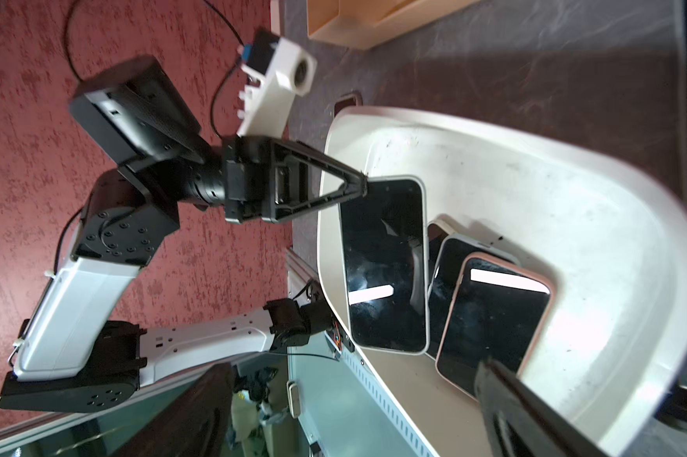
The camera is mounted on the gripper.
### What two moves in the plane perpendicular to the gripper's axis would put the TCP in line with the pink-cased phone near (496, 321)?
5.3 in to the right / 3.8 in down.

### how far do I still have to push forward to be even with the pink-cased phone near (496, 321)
Roughly 4.9 in.

